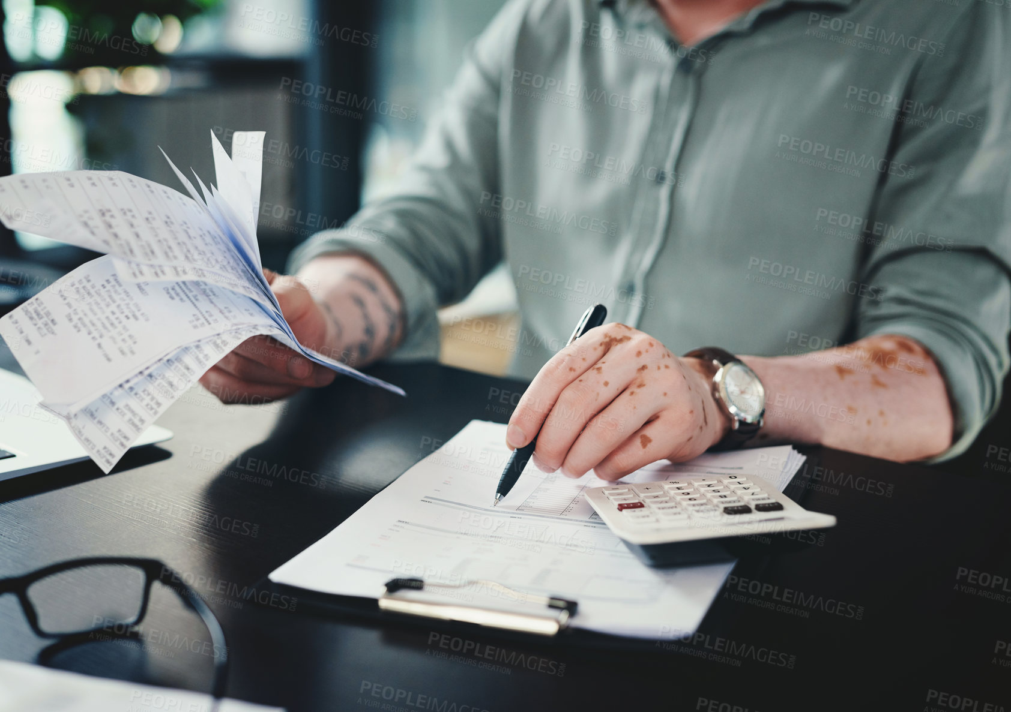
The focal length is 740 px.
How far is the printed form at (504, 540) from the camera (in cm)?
47.1
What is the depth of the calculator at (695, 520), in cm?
48.1
